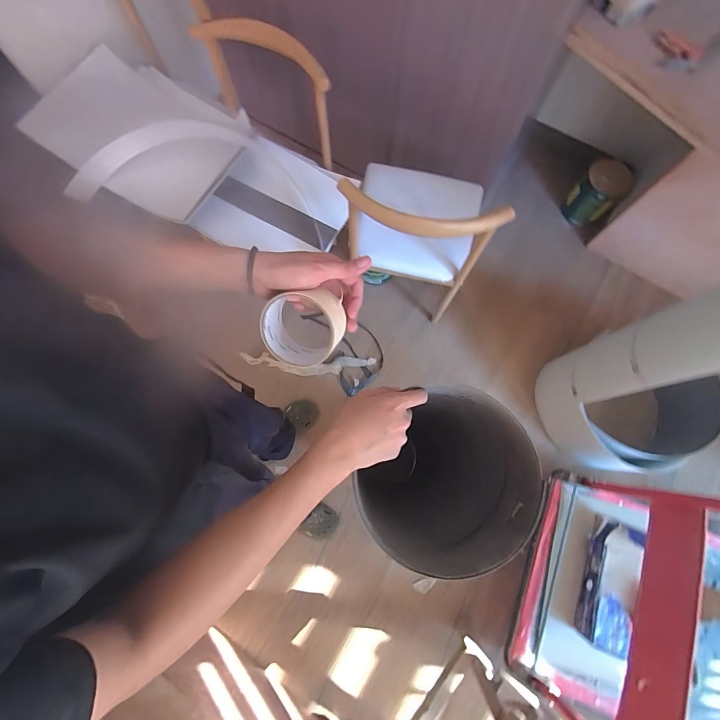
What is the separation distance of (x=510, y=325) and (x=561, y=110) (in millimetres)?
941

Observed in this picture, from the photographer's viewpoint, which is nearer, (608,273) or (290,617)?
(290,617)

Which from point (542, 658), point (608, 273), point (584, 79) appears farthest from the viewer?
point (608, 273)

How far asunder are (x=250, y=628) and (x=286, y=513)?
3.823 ft

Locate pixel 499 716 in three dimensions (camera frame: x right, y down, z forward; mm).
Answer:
(315, 805, 814)

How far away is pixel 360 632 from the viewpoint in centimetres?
121.2

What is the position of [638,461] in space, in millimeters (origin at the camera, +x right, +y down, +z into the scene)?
(876, 320, 1133)

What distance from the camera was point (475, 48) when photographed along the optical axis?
1.144m

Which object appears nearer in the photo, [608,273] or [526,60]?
[526,60]

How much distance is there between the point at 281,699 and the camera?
3.717 ft

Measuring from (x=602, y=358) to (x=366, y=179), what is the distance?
0.911 metres

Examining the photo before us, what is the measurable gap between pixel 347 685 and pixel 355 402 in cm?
126.1

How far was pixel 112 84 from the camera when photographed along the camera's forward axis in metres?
1.198

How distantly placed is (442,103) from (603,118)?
68.0 cm

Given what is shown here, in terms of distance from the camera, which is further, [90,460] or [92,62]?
[92,62]

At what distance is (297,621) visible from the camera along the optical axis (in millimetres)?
1212

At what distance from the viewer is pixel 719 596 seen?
1088 millimetres

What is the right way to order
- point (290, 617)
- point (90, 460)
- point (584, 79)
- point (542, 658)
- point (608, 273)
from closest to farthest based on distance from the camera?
point (90, 460), point (542, 658), point (290, 617), point (584, 79), point (608, 273)

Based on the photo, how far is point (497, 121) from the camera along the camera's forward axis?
140.7 centimetres

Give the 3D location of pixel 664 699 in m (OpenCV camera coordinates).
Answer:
(0.627, 0.698, 0.742)

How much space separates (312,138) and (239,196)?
29.31 inches

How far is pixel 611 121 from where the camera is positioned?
4.783 ft

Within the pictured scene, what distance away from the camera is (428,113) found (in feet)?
4.642
